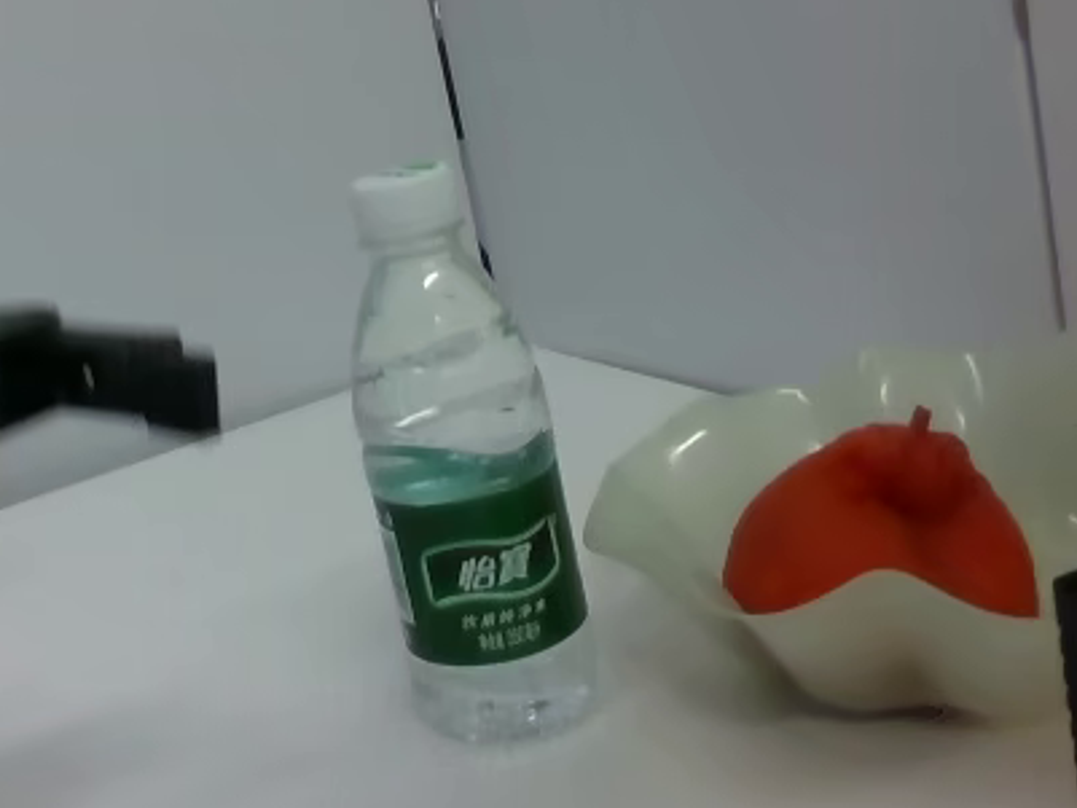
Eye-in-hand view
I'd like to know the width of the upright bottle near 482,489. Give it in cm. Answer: Around 5.8 cm.
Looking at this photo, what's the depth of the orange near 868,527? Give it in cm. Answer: Around 46.1 cm.
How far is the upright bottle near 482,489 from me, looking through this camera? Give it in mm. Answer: Around 481 mm.
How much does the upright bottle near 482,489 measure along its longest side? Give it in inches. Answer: Around 7.0 in.
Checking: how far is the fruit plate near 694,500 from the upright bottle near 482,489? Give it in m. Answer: Around 0.118 m.
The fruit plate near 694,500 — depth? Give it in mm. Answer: Around 565 mm.
